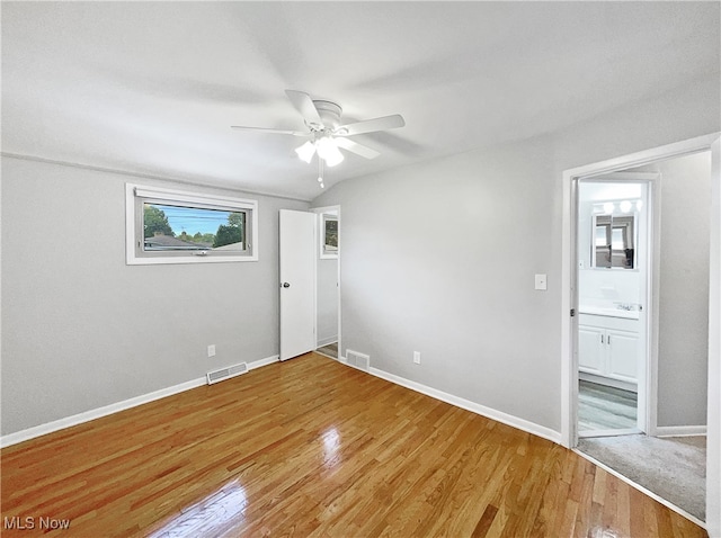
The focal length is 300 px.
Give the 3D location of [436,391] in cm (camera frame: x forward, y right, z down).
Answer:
(298, 77, 123)

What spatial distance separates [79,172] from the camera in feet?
8.21

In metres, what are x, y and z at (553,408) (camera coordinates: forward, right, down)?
(2.28, 1.49, 1.07)

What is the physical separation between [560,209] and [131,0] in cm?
266

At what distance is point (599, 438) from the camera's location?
7.61ft

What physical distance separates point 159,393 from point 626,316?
4.79 meters

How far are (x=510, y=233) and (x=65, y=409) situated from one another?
3999 mm

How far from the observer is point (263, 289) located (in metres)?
3.83

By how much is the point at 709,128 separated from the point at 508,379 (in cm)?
202

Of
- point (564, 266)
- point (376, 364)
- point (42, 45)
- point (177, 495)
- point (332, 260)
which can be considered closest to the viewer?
point (42, 45)

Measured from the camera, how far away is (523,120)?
2.09 metres

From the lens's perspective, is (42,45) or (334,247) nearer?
(42,45)

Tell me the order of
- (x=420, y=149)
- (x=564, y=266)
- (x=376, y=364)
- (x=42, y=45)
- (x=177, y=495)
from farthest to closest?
(x=376, y=364), (x=420, y=149), (x=564, y=266), (x=177, y=495), (x=42, y=45)

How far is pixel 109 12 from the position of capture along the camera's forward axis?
3.88 feet

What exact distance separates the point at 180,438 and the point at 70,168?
2391 millimetres

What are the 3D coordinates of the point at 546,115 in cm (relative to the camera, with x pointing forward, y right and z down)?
(200, 126, -104)

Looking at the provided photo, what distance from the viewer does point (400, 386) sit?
322 centimetres

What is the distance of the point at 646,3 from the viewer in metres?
1.15

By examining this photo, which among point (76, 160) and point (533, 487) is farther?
point (76, 160)

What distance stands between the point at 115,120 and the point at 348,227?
7.78 ft

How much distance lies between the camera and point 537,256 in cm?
234

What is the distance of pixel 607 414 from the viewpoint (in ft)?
8.77

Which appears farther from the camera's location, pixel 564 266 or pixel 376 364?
pixel 376 364
